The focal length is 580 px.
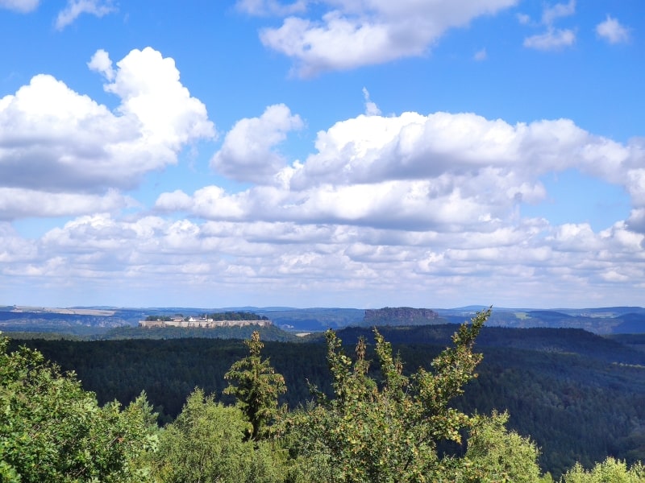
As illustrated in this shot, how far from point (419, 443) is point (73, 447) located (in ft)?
41.8

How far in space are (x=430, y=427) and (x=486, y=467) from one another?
264 centimetres

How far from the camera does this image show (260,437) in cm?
6500

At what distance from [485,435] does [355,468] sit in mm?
56367

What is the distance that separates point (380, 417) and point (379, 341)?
3599 mm

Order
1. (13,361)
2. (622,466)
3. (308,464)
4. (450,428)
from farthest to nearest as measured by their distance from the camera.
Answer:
(622,466) → (308,464) → (13,361) → (450,428)

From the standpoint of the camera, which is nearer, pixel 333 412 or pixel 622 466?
pixel 333 412

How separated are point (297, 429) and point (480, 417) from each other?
27.8ft

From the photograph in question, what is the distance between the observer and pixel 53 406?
2284cm

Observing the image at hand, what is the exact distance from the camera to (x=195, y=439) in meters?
46.1

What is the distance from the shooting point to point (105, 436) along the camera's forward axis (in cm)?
2189

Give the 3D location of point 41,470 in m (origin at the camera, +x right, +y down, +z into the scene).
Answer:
(-9.75, 7.96, 19.95)

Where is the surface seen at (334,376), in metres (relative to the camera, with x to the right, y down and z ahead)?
(0.45, 5.24, 22.33)

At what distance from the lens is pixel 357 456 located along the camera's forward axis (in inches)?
779

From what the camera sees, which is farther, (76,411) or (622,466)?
(622,466)

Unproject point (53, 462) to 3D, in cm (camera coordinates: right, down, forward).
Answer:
(-958, 788, 2048)

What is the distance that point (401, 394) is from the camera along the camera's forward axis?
22.5 meters

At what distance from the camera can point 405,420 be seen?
20.9m

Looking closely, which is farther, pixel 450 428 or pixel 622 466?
pixel 622 466

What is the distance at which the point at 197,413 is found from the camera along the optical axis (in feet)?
219

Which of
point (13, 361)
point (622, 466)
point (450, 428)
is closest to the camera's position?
point (450, 428)

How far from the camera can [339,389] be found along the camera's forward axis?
2223cm

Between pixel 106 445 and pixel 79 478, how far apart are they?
54.9 inches
